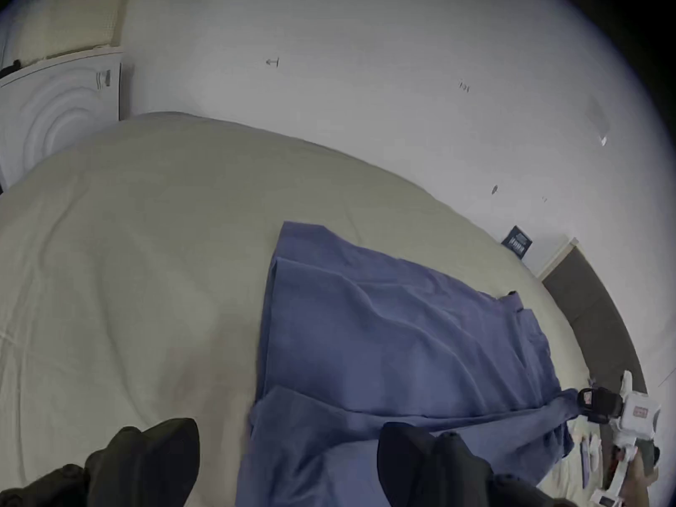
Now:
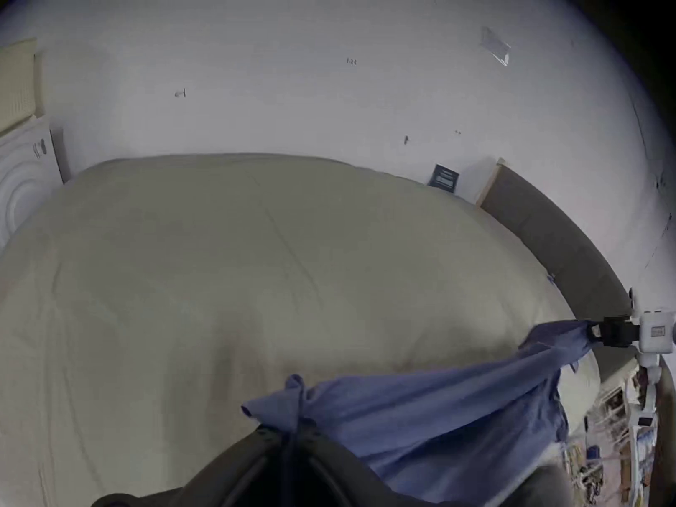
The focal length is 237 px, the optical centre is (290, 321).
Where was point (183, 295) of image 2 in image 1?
[210, 317]
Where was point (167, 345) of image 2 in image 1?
[163, 398]
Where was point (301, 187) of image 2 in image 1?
[387, 205]
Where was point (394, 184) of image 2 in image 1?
[473, 233]
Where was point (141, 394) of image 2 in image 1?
hidden
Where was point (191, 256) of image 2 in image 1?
[237, 254]
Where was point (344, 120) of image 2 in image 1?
[439, 147]
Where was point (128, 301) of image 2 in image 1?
[125, 299]
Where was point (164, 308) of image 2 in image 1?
[174, 330]
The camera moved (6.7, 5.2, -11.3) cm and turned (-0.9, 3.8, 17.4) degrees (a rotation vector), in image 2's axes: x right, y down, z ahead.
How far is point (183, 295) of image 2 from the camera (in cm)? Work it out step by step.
Same point in image 1: (210, 317)
Lens distortion: too large to triangulate
Depth by eye ≈ 30.5 cm
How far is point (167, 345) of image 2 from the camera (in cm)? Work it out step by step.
Same point in image 1: (163, 398)
Lens distortion: too large to triangulate
Depth by eye ≈ 26.0 cm
